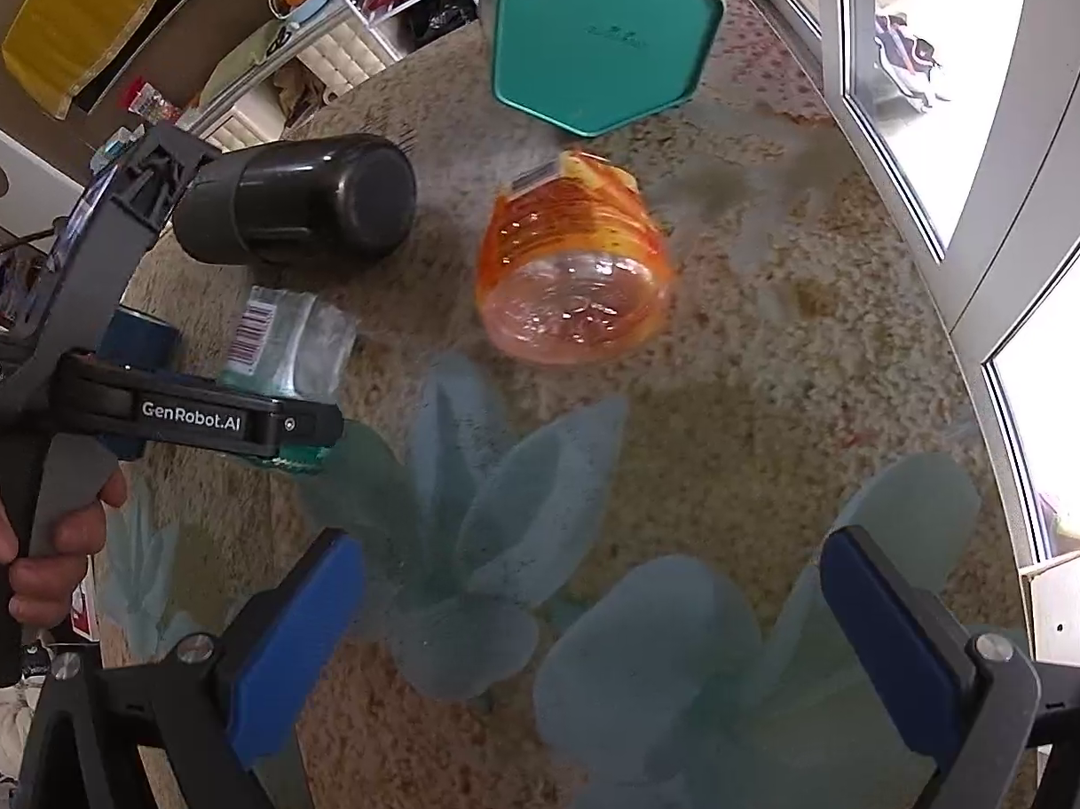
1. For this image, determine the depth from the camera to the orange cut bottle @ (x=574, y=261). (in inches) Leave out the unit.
6.3
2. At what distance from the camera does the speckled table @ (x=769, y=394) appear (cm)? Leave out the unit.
18.9
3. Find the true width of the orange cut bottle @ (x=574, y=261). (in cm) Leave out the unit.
6.5
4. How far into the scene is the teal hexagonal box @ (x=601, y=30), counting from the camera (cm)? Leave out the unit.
19.5
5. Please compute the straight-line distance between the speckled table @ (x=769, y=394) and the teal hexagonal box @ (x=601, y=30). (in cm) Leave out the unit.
16.3
